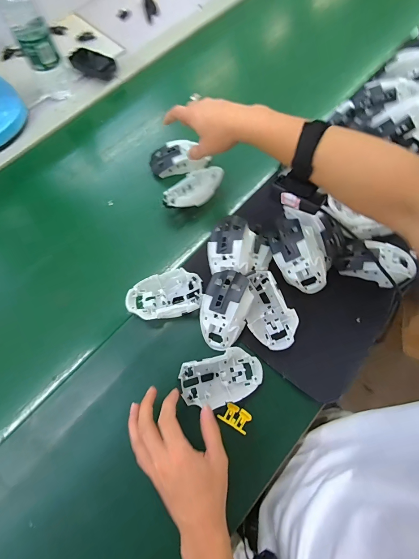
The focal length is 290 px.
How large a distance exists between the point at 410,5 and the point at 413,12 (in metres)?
0.032

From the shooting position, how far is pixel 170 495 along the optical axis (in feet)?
0.991

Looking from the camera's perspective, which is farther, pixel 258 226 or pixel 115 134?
pixel 115 134

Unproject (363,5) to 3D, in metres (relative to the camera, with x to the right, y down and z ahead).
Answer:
(0.782, -1.391, 1.481)

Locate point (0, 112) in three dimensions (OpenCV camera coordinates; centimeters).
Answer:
(-39.8, -31.7, 55.4)

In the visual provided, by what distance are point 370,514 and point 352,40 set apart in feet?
7.174

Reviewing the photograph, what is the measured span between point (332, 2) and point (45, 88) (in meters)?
1.750

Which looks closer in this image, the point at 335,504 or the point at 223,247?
the point at 335,504

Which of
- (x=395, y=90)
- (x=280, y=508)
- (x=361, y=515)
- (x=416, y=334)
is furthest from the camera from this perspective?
(x=416, y=334)

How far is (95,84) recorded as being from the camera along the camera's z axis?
2.047ft

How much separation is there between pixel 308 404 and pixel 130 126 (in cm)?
74.3

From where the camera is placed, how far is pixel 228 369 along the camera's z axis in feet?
1.386

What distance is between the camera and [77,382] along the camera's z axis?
43.0cm

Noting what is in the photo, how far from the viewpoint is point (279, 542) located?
0.366 metres

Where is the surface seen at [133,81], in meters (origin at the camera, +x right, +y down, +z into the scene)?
(-0.182, -0.472, 0.695)

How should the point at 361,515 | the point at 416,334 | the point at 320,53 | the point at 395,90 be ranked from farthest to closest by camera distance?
1. the point at 320,53
2. the point at 416,334
3. the point at 395,90
4. the point at 361,515

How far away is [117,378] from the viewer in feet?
1.498

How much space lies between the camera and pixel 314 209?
1.224ft

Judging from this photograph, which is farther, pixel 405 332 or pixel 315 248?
pixel 405 332

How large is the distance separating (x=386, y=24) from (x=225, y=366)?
1957mm

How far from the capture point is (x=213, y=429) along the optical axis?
0.338m

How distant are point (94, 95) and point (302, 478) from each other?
0.789m

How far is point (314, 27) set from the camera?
5.665ft
